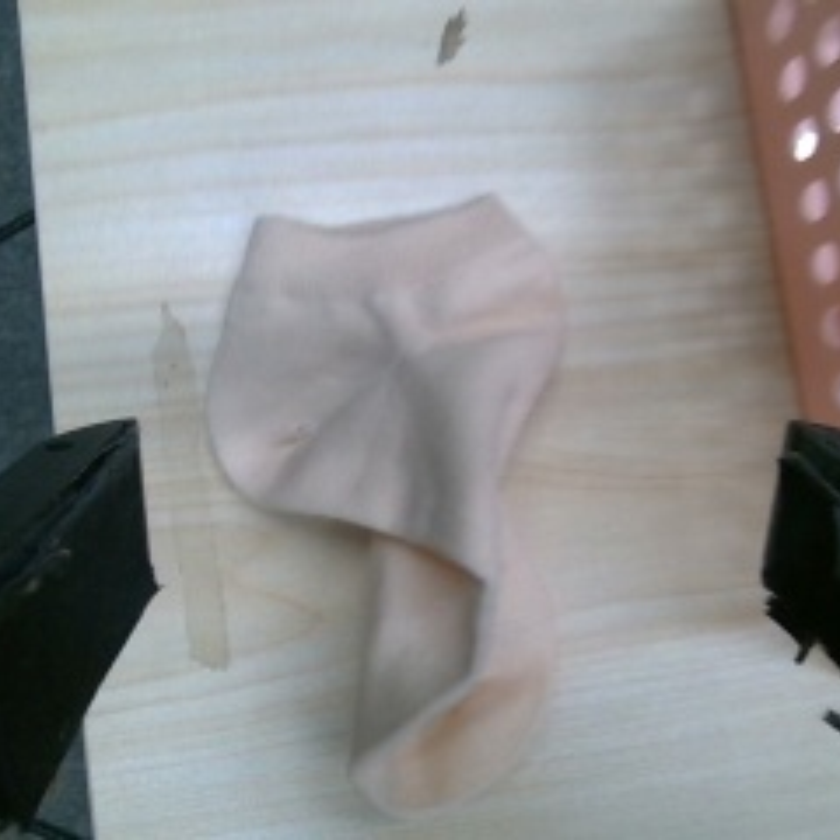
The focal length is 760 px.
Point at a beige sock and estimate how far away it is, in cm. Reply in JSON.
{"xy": [390, 348], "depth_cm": 19.3}
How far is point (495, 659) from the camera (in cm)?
18.8
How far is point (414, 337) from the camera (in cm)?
19.3
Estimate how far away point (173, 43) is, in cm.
19.7
